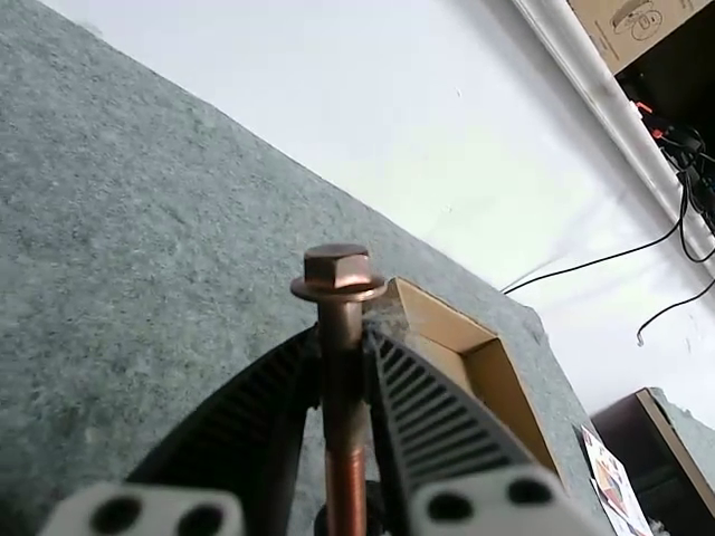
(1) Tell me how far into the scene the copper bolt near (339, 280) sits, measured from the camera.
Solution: ~10.6 cm
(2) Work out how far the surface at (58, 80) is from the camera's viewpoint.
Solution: ~33.4 cm
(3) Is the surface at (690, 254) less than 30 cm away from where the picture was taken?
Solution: no
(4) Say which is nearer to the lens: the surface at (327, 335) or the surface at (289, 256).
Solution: the surface at (327, 335)
